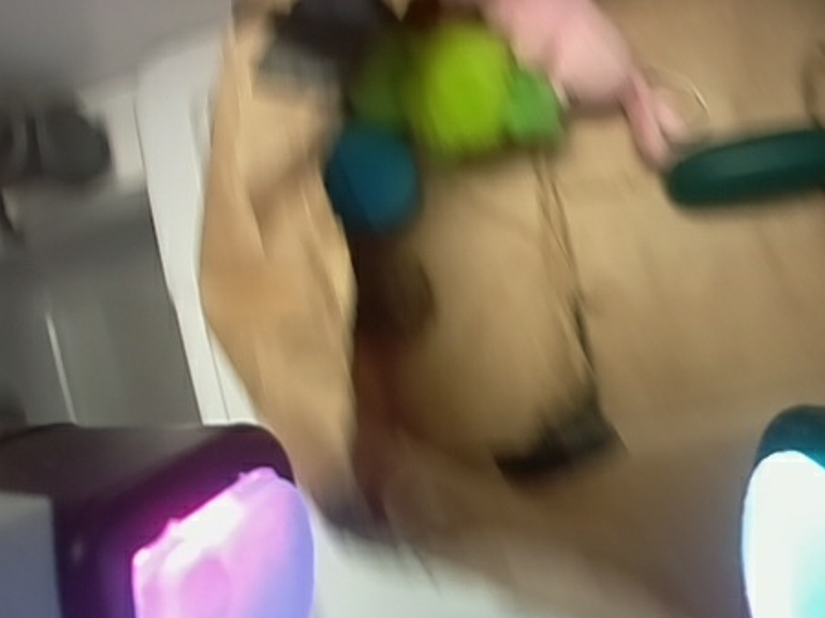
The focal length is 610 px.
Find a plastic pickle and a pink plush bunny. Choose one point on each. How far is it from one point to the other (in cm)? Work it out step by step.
Plastic pickle: at (765, 165), depth ≈ 20.8 cm
Pink plush bunny: at (563, 30), depth ≈ 20.0 cm
Difference in the image plane ≈ 8.3 cm
Depth difference = 20.8 - 20.0 = 0.8 cm
Total distance = √(difference in the image plane² + depth difference²) = √(8.3² + 0.8²) = 8.3 cm
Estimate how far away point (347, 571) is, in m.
0.245
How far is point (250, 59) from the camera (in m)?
0.141
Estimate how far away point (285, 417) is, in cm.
13.4
